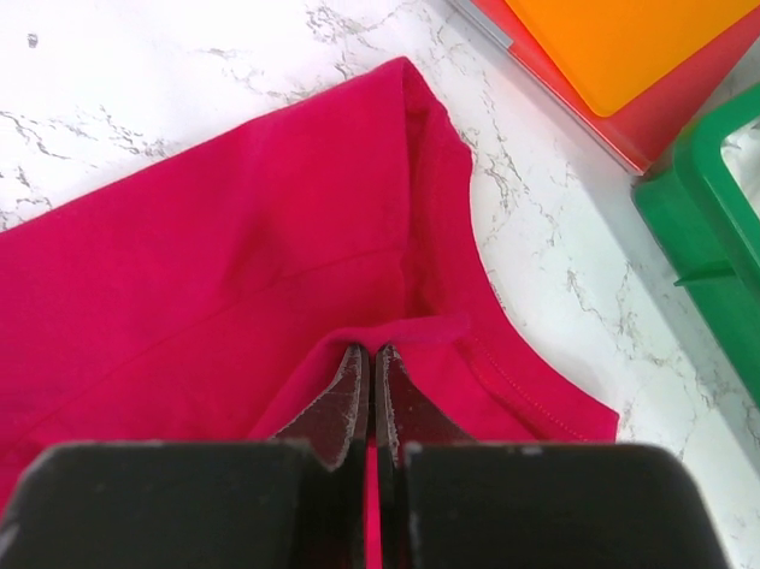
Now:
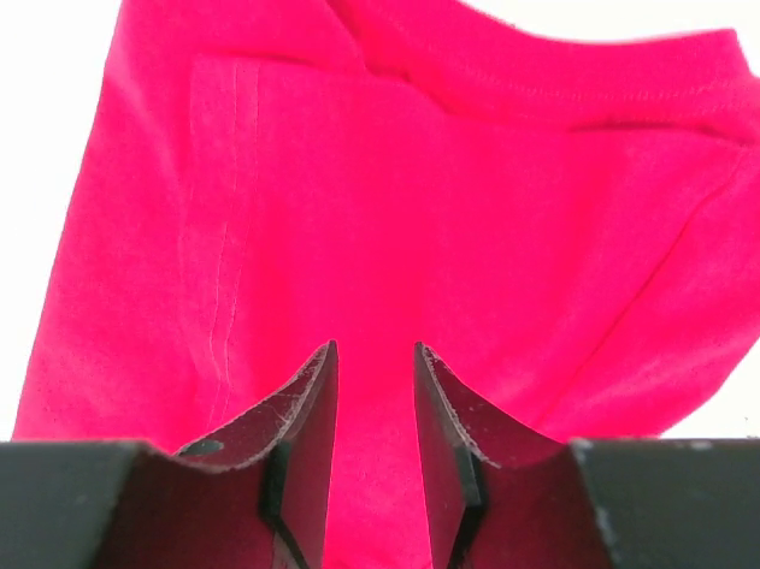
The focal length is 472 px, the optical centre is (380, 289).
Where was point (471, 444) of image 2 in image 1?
on the gripper
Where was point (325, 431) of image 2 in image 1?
on the gripper
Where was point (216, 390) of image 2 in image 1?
out of view
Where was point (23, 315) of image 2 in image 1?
out of view
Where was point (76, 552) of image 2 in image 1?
on the gripper
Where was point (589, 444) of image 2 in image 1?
on the gripper
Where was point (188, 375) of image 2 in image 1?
out of view
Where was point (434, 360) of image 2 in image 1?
on the gripper
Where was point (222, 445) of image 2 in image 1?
on the gripper
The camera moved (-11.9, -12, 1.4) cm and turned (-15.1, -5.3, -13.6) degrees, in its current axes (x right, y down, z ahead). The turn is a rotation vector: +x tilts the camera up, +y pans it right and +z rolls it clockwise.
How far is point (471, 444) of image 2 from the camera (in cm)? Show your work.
Match in image 1: it moves with the camera, so can't triangulate
Depth by eye: about 7.2 cm
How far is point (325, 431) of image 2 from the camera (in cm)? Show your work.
Match in image 1: it moves with the camera, so can't triangulate
Depth by eye: about 10.7 cm
